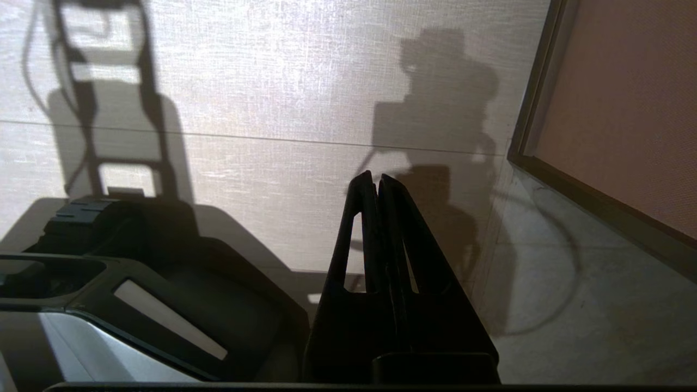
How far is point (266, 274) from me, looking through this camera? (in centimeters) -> 53.0 cm.
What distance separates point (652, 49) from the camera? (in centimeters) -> 26.9 cm.
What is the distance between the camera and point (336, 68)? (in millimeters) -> 422 mm.
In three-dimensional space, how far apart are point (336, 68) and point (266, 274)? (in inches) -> 12.3 in.
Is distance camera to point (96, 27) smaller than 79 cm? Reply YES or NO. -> YES.
